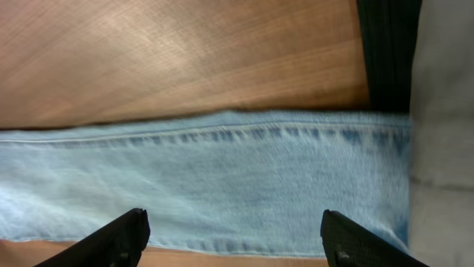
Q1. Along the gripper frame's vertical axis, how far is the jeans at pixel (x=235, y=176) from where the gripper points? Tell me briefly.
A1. It's 1.6 inches down.

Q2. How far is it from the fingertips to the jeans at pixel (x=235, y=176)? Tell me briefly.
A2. Straight-line range from the fingertips to the jeans: 3.8 inches.

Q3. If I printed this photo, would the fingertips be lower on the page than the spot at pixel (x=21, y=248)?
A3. No.

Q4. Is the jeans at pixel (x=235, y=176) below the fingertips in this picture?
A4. No.

